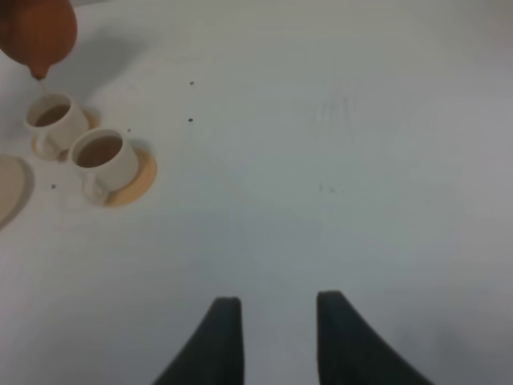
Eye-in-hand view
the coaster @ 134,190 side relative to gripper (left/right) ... left
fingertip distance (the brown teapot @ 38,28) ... 16.6 in
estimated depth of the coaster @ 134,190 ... 18.8 in
